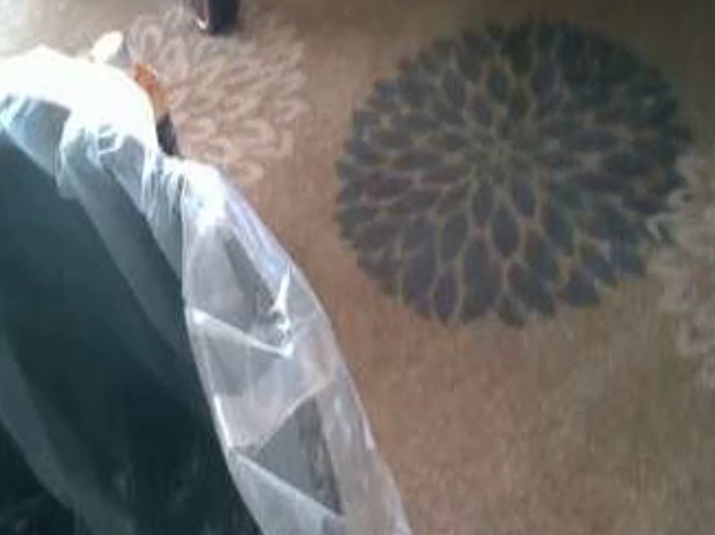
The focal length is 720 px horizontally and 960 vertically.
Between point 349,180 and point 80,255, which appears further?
point 349,180

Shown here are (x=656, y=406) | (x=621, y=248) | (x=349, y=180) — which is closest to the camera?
(x=656, y=406)

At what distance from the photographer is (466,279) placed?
2.307ft

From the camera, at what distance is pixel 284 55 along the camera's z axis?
3.186ft

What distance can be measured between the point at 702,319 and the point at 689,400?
0.066 meters

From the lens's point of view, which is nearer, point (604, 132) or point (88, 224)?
point (88, 224)

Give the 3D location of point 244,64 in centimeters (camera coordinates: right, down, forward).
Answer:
(-15.5, -20.4, 97.8)

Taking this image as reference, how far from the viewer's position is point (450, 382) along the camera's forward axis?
0.644m

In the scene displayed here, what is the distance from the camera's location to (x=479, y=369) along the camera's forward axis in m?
0.644

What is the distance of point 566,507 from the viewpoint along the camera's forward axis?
0.562 metres

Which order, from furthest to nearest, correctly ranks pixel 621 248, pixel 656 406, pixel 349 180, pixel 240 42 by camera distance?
1. pixel 240 42
2. pixel 349 180
3. pixel 621 248
4. pixel 656 406

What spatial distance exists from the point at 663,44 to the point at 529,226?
0.802 feet

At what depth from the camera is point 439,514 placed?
0.579 meters

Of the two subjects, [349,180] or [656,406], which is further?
[349,180]

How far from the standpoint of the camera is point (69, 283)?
19.5 centimetres

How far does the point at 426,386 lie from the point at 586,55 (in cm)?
37.6

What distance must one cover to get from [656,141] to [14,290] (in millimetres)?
687

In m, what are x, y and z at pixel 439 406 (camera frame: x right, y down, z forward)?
(0.071, 0.093, 0.634)

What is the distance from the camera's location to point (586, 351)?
24.97 inches

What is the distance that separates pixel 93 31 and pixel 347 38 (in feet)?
1.424

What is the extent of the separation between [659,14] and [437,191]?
30.6 cm

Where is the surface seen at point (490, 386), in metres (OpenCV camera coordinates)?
(0.114, 0.079, 0.633)

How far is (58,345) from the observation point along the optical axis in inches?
8.00
